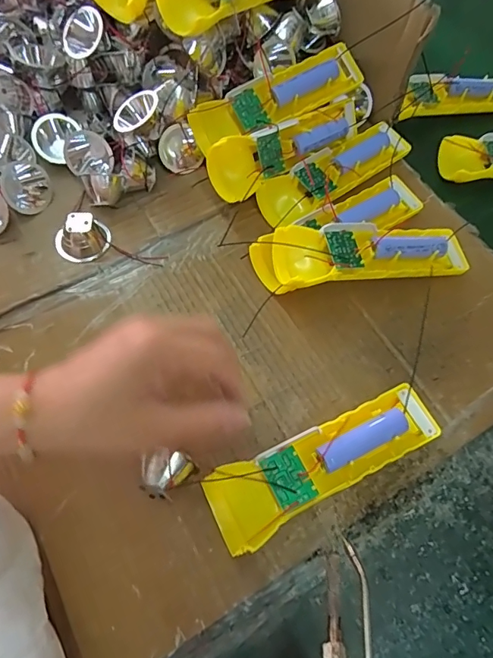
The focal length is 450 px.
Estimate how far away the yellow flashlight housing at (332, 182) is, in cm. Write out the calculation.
Endpoints: (261, 214), (399, 134)
True size: about 14.9 cm
Size in pixels = sqrt((399 - 261)^2 + (214 - 134)^2) = 160 px
Depth = focal length * true size / size in pixels = 450 * 14.9 / 160 = 41.9 cm
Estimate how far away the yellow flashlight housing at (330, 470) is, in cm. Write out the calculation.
Endpoints: (214, 521), (418, 394)
True size: about 15.9 cm
Size in pixels = sqrt((418 - 214)^2 + (521 - 394)^2) = 240 px
Depth = focal length * true size / size in pixels = 450 * 15.9 / 240 = 29.8 cm
